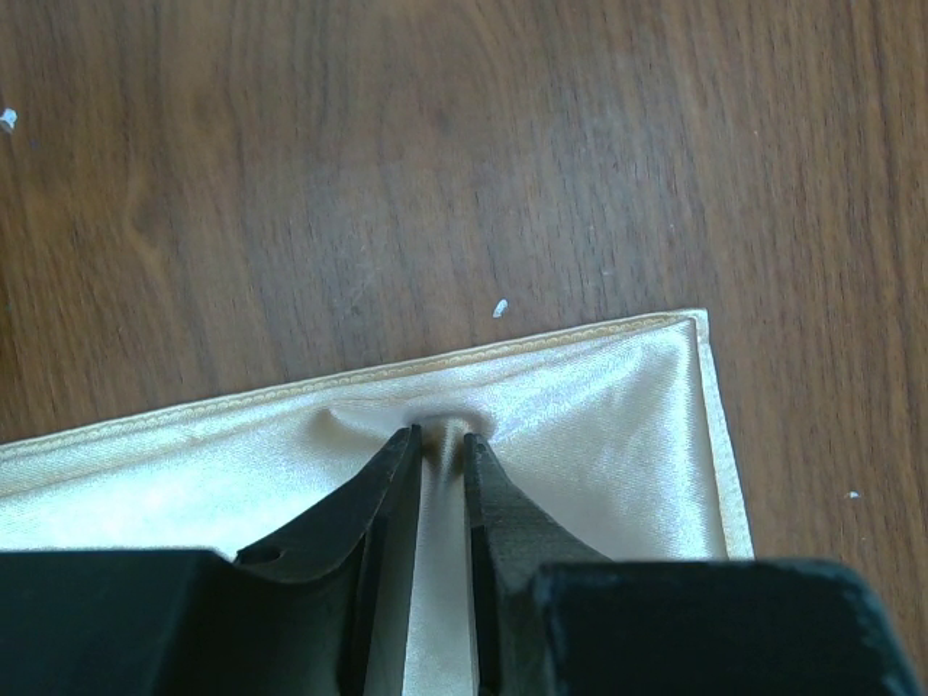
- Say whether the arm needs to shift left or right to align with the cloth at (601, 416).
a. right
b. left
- a
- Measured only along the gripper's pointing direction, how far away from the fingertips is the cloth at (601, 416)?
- 0.3 in
